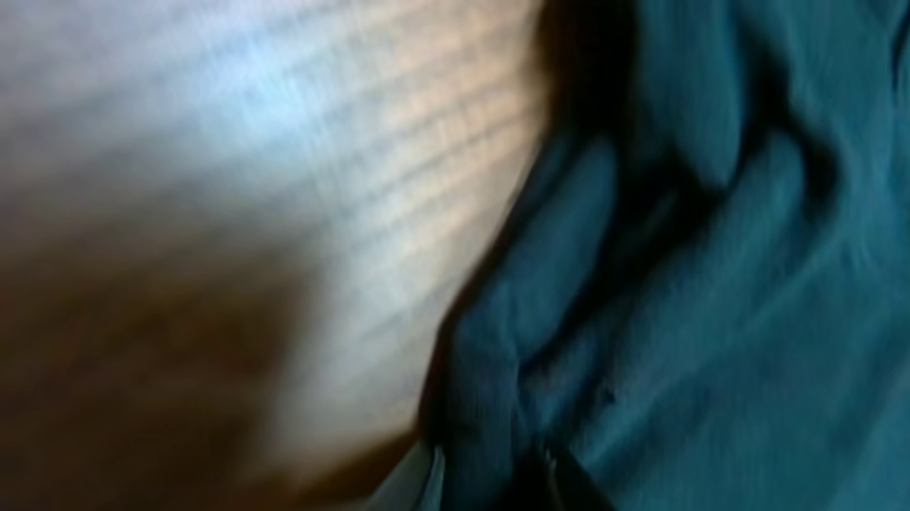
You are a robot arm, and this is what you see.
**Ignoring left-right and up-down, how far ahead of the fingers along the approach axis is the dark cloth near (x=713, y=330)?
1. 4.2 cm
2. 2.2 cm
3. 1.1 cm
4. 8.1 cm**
1. 4.2 cm

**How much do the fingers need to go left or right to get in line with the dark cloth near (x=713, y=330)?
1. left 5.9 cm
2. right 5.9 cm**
2. right 5.9 cm

